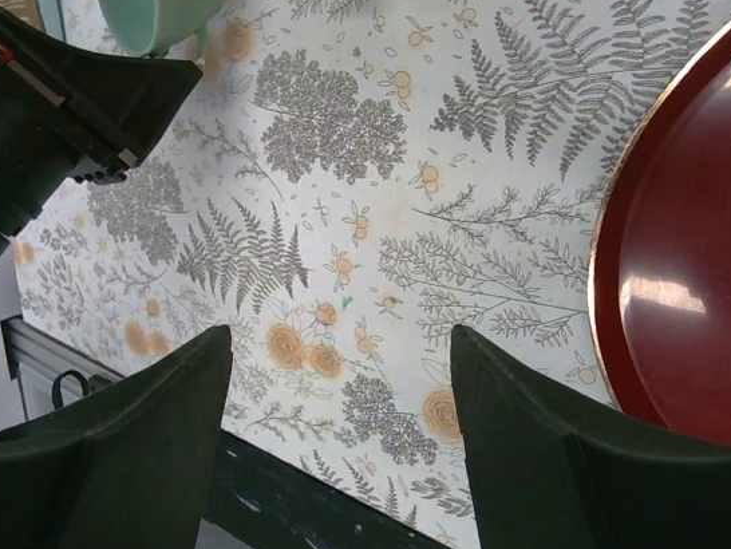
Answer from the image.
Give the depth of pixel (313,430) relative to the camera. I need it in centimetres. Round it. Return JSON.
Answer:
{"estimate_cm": 44}
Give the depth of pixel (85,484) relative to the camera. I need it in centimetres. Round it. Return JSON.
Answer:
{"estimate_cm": 7}
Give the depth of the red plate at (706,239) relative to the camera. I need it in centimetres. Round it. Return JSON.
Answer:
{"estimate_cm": 26}
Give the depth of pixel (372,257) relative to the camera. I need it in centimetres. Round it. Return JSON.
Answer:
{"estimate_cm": 36}
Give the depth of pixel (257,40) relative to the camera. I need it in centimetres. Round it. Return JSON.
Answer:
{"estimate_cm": 37}
